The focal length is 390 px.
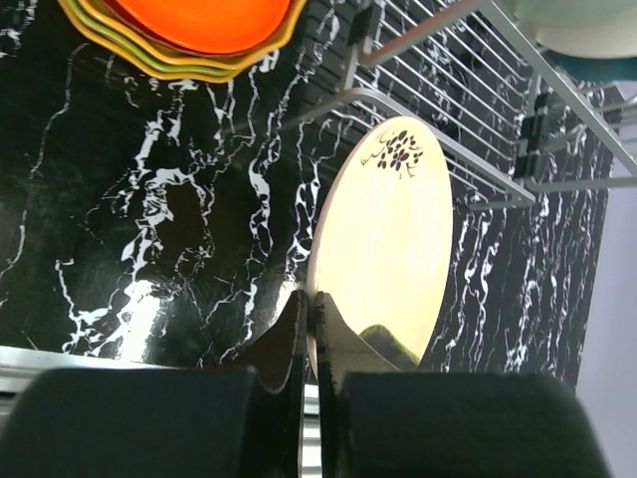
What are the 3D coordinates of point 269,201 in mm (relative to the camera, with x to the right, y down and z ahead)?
(-48, -39, 369)

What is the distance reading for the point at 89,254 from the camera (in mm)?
286

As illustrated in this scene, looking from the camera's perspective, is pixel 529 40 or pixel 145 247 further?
pixel 145 247

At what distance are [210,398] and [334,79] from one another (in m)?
0.419

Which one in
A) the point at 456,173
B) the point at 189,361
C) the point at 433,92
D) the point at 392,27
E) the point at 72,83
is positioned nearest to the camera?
the point at 72,83

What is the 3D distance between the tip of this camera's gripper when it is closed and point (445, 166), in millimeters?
129

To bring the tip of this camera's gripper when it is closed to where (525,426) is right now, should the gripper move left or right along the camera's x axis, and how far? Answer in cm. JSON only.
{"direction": "right", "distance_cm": 1.8}

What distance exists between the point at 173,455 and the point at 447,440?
0.021m

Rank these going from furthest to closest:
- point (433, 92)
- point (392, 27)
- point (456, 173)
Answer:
point (456, 173)
point (433, 92)
point (392, 27)

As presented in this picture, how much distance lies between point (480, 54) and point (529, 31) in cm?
35.3

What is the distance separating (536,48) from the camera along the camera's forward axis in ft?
0.816

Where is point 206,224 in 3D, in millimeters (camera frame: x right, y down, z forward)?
(-98, -16, 336)

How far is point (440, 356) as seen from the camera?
0.524 metres

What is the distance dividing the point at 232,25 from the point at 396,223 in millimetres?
191

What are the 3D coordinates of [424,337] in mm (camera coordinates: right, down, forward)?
(66, 60, 246)

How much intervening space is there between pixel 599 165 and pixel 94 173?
92.3 cm

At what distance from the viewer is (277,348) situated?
0.272 feet

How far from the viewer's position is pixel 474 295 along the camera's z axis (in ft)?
1.856

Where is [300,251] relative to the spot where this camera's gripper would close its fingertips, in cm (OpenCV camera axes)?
(-1.8, -1.1, 24.2)

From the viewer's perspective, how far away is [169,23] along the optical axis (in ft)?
0.835

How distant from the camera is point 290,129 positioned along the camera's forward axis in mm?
378

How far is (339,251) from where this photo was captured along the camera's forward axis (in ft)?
0.592

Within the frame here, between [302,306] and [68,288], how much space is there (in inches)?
9.54

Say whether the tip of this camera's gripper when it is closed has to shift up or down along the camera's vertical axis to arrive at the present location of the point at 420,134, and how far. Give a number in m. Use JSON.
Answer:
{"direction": "up", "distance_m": 0.076}

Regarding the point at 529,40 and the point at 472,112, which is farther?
the point at 472,112

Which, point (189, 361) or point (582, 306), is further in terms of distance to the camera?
point (582, 306)

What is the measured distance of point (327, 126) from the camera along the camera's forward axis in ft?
1.323
